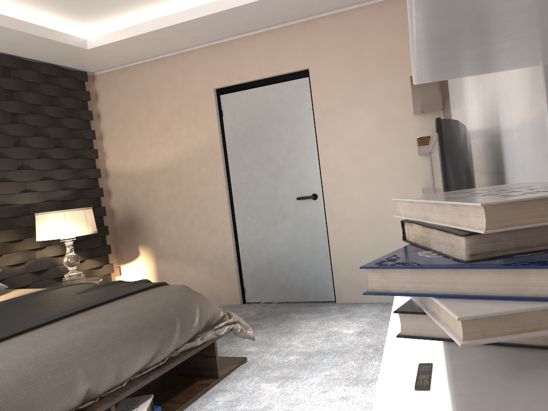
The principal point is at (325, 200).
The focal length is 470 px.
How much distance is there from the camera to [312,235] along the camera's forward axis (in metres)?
4.30

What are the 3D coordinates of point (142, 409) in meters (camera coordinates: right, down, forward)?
(-0.86, 0.97, 2.20)

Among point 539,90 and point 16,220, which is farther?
point 16,220

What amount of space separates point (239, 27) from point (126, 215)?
2352 millimetres

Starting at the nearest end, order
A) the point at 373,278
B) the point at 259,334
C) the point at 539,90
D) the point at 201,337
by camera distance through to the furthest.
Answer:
the point at 373,278
the point at 539,90
the point at 201,337
the point at 259,334

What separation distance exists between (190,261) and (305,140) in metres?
1.73

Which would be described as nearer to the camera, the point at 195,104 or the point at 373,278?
the point at 373,278

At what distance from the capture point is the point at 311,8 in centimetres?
383

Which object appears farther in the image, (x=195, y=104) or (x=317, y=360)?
(x=195, y=104)

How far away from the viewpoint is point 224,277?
182 inches

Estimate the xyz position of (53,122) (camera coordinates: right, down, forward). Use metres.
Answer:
(-2.58, -0.74, 4.46)

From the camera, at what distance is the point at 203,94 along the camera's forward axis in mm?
4536

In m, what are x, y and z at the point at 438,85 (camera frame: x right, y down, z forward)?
(0.62, -0.64, 2.60)

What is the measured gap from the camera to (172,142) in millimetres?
4716

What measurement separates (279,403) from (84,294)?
121 cm

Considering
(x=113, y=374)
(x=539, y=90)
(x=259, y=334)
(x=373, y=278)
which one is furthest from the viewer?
(x=259, y=334)

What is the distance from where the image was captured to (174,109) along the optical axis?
4675mm

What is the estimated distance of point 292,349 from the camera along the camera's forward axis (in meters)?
3.15

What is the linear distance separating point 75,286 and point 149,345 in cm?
90

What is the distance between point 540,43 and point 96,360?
6.92 ft

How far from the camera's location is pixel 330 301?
169 inches

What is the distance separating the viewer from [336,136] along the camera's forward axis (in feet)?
13.4

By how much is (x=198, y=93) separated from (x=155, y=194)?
45.0 inches
